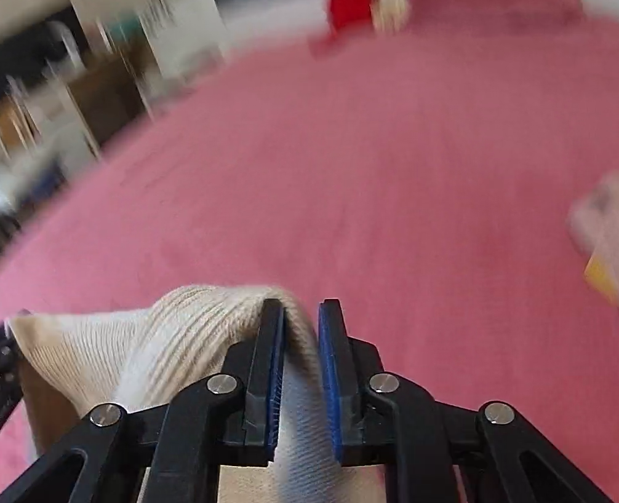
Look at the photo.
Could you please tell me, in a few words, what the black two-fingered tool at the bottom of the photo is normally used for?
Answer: Gripping and picking up objects
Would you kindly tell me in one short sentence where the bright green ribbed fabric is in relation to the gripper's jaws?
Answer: The ribbed fabric is cream rather than bright green, and it is at and to the left of the gripper's jaws.
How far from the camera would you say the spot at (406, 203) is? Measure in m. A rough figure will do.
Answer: 0.51
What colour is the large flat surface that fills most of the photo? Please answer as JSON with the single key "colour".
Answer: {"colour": "pink"}
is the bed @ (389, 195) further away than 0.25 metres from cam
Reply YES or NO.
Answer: YES.
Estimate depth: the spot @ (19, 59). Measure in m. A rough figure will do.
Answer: 1.60
